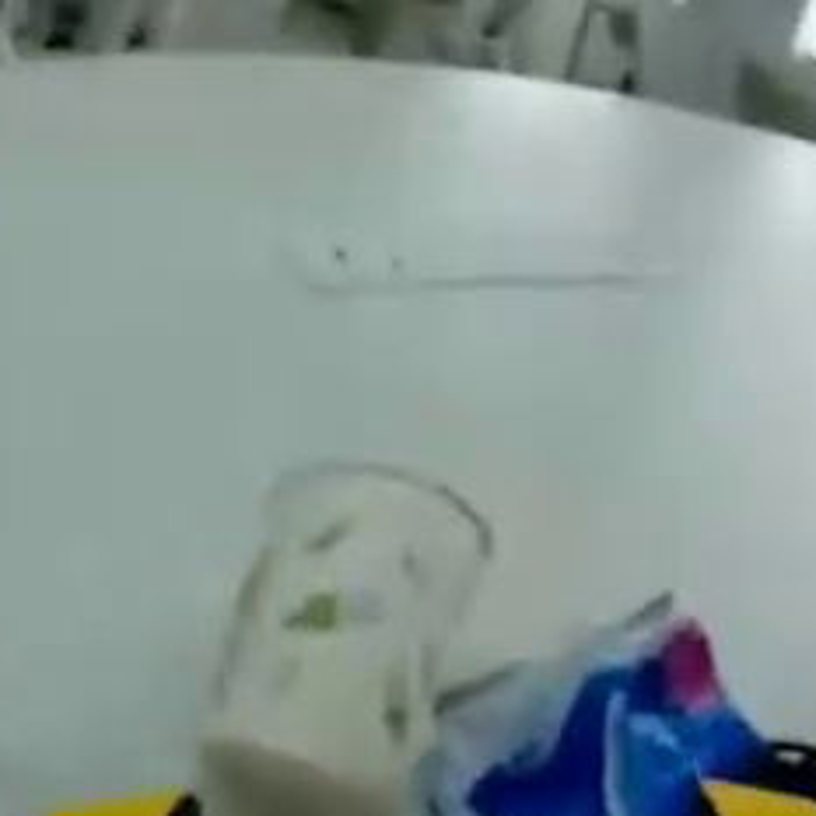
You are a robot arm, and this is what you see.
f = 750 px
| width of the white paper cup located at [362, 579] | 2 inches. |
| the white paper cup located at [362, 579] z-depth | 7 inches. |
